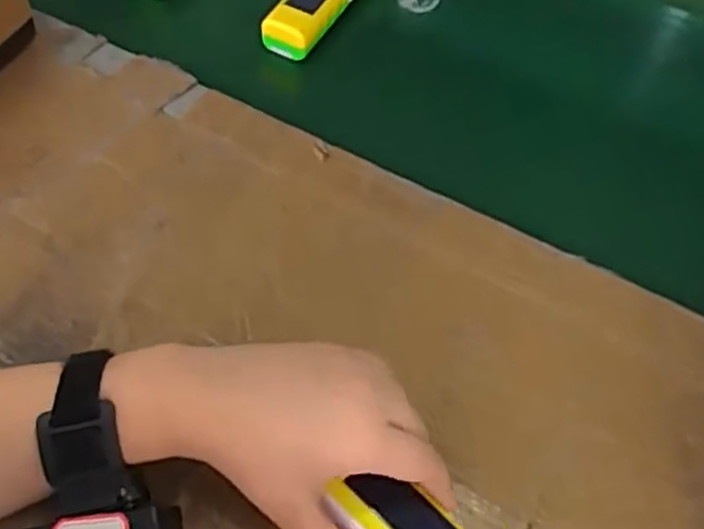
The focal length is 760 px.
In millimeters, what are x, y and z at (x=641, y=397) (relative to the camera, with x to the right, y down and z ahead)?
(163, 75, 470)

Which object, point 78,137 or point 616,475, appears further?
point 78,137

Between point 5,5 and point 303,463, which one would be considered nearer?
point 303,463

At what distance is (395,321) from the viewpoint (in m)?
0.48

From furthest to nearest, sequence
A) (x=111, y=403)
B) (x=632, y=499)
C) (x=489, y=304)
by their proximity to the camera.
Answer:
(x=489, y=304) > (x=632, y=499) > (x=111, y=403)

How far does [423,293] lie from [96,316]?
7.94 inches

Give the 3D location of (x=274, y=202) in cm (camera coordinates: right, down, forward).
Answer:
(-5.5, -4.4, 52.0)

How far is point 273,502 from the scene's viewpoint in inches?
14.18

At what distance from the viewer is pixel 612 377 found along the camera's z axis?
47.6 cm

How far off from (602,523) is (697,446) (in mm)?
76

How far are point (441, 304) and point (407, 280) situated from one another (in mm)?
26

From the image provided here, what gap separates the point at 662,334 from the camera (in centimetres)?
50.0

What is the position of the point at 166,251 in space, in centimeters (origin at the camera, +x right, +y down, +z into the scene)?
(-12.1, -0.8, 48.4)

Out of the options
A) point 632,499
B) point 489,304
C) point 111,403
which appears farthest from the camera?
point 489,304

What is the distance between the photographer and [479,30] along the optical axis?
83.0cm

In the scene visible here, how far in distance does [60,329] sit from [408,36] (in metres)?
0.55

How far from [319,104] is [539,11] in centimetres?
26.2

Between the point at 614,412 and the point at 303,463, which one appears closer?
the point at 303,463

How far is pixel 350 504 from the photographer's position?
0.37 meters

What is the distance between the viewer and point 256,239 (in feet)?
1.64

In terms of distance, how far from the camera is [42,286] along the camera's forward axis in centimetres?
45.4

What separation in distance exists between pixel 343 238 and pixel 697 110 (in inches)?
21.52

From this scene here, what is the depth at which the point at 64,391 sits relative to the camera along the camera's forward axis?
1.138ft
